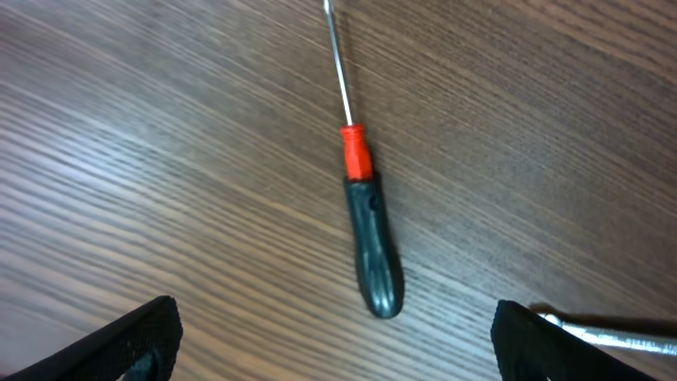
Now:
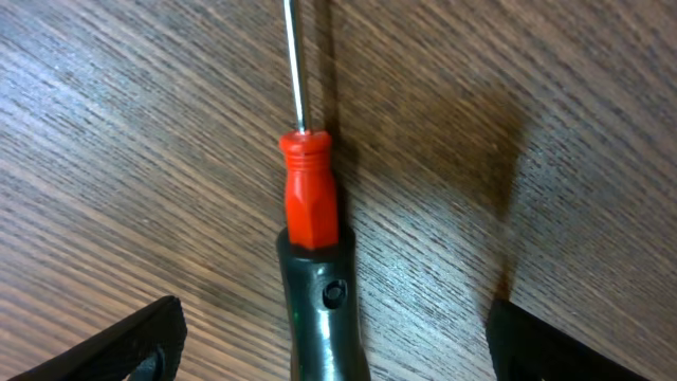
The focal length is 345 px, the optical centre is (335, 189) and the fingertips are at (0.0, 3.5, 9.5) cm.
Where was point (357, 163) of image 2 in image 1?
[378, 139]
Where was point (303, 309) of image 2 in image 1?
[358, 211]
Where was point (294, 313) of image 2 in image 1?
[354, 216]
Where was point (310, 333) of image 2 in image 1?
[364, 225]
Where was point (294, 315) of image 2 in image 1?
[354, 217]
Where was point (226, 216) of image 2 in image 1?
[312, 179]
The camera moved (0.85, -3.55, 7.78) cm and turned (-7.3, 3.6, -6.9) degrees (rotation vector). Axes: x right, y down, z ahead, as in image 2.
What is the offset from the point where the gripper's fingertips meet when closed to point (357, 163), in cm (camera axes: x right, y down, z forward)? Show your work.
Match in image 1: (378, 139)
Lens distortion: small
With the camera's turn undone = (378, 139) rotated by (7.3, -3.6, 6.9) degrees = (365, 98)
Parallax in y = 98 − 163 = -65 px
Pixels from centre = 98 − 189 = -91 px
Depth = (focal length × move down − pixels from centre × move ahead) / parallax = (345 × (-3.55) − (-91) × 7.78) / (-65) = (-1224.75 − (-707.98)) / (-65) = -516.77 / (-65) = 8.0 cm
Right of the camera = (x − centre x) × depth / focal length = (357 − 335) × 8.0 / 345 = 0.5 cm
Down from the camera = (y − centre y) × depth / focal length = (163 − 189) × 8.0 / 345 = -0.6 cm
Offset = (right, down, depth) − fingertips = (0.5, -0.6, 8.0) − (0.0, 3.5, 9.5) = (0.5, -4.1, -1.5) cm
Is that point where the fingertips would close? no
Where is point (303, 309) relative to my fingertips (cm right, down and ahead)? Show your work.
Match in image 1: (358, 211)
Lens distortion: small
With the camera's turn undone = (358, 211) rotated by (7.3, -3.6, 6.9) degrees = (336, 168)
Parallax in y = 168 − 309 = -141 px
Pixels from centre = 168 − 189 = -21 px
Depth = (focal length × move down − pixels from centre × move ahead) / parallax = (345 × (-3.55) − (-21) × 7.78) / (-141) = (-1224.75 − (-163.38)) / (-141) = -1061.37 / (-141) = 7.5 cm
Right of the camera = (x − centre x) × depth / focal length = (303 − 335) × 7.5 / 345 = -0.7 cm
Down from the camera = (y − centre y) × depth / focal length = (309 − 189) × 7.5 / 345 = 2.6 cm
Offset = (right, down, depth) − fingertips = (-0.7, 2.6, 7.5) − (0.0, 3.5, 9.5) = (-0.7, -0.9, -2.0) cm
Is that point where the fingertips would close? maybe
